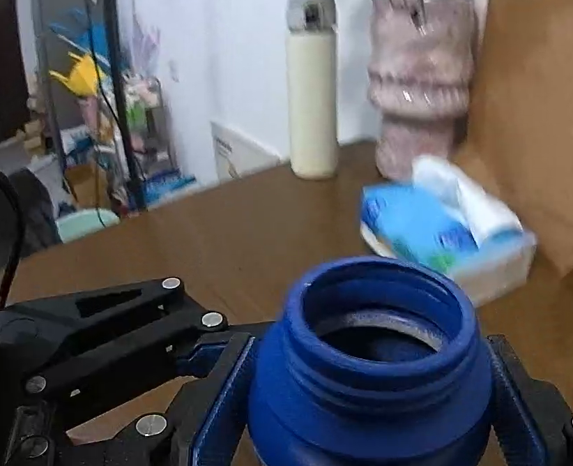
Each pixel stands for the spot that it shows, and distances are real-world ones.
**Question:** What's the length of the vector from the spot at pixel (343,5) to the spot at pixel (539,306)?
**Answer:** About 567 millimetres, straight-line.

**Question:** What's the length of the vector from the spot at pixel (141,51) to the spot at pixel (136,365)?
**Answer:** About 2040 millimetres, straight-line.

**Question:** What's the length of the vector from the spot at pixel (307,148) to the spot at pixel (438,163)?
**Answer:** About 204 millimetres, straight-line.

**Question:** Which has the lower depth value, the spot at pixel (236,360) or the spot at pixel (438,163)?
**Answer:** The spot at pixel (236,360) is nearer the lens.

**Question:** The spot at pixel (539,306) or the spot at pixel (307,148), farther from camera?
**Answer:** It's the spot at pixel (307,148).

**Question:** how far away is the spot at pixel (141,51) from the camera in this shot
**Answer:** It's 1834 millimetres away.

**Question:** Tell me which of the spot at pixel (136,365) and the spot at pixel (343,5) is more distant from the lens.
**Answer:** the spot at pixel (343,5)

